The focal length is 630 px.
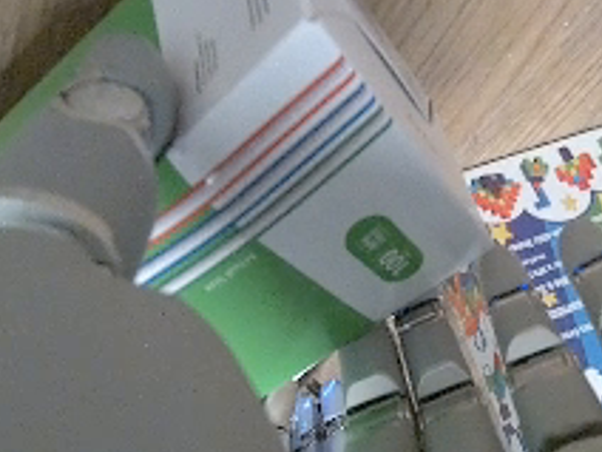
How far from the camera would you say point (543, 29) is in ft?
0.793

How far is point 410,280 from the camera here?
14.2cm

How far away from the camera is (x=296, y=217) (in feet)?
0.417

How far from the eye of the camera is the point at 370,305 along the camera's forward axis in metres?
0.146

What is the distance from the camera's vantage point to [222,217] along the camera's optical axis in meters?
0.126

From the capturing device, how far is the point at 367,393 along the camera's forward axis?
0.448 ft

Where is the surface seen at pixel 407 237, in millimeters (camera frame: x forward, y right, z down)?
(134, 23, 3)

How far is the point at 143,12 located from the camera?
14.2cm

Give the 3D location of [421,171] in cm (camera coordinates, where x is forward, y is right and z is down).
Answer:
(12.4, 2.4, -0.9)

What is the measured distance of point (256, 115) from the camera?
11.4 centimetres

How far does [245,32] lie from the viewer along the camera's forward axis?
0.115 m
